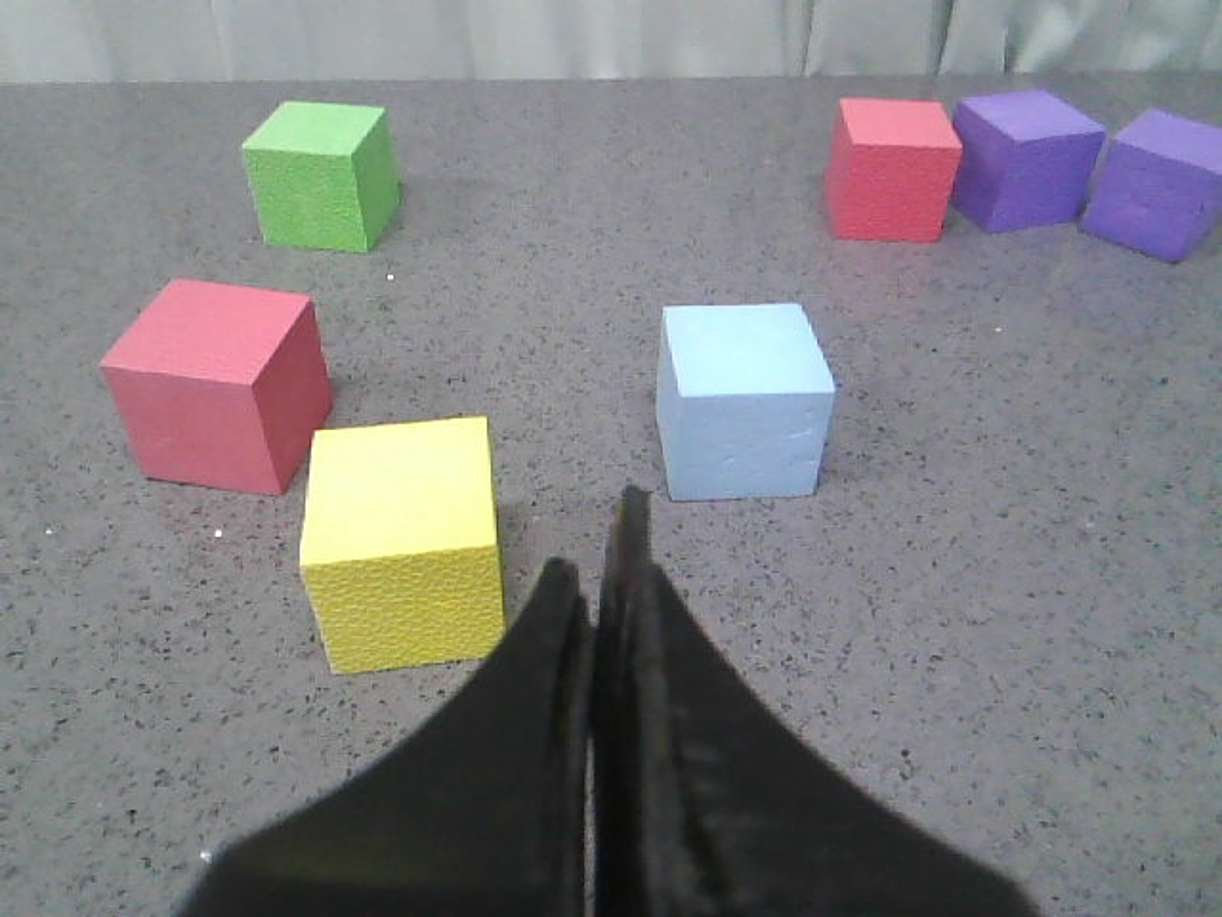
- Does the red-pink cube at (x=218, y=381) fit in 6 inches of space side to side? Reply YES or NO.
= YES
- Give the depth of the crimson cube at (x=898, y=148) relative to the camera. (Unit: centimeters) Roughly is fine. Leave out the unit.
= 51
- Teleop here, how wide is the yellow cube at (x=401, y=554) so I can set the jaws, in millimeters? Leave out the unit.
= 60
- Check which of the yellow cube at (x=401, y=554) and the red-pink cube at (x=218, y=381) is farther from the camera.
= red-pink cube
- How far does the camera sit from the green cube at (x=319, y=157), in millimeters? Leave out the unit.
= 494
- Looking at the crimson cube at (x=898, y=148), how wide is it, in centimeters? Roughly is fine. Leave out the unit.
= 7
